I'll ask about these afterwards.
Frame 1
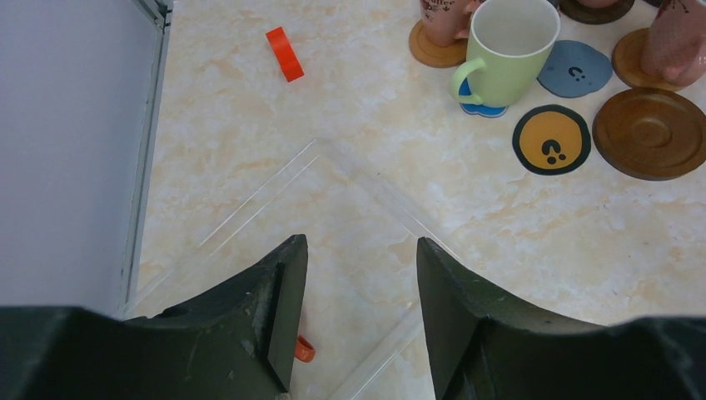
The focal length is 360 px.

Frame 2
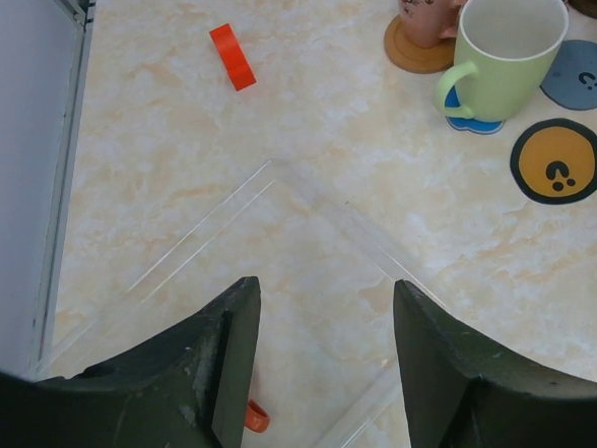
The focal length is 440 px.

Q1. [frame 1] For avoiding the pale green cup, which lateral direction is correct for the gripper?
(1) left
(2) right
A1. 1

